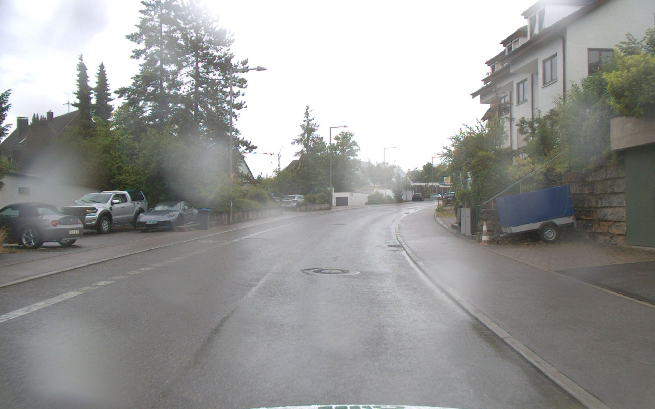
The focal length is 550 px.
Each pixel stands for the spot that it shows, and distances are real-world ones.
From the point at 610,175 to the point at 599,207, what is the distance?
1010mm

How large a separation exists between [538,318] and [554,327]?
561 mm

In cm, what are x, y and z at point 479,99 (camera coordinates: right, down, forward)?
(1184, -784, 4451)

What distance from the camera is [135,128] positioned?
31515 millimetres

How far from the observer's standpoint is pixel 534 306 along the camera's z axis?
8.12m

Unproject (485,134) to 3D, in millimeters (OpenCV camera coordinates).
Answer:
(6504, -2730, 23450)

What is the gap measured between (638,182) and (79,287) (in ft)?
44.8

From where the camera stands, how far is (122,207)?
25148mm

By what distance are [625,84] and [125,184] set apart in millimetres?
25391

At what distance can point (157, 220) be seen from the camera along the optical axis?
2382cm

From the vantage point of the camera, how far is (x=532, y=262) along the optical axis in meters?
13.0

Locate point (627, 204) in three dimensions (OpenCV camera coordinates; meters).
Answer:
(8.14, 0.09, 15.24)

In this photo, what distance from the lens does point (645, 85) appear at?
13008 mm

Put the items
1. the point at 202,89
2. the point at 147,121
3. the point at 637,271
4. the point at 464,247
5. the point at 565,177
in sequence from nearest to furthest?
the point at 637,271, the point at 464,247, the point at 565,177, the point at 147,121, the point at 202,89

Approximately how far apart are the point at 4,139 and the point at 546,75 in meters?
24.7

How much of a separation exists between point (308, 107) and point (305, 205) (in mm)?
14339

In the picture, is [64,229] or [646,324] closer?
[646,324]

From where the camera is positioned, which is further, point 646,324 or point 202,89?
point 202,89

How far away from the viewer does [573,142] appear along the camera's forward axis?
1979 cm

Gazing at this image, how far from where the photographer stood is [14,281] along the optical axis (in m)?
9.84

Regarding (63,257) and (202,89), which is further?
(202,89)

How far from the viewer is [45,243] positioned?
16.0 m

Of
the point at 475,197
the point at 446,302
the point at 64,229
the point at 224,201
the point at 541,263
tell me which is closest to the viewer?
the point at 446,302
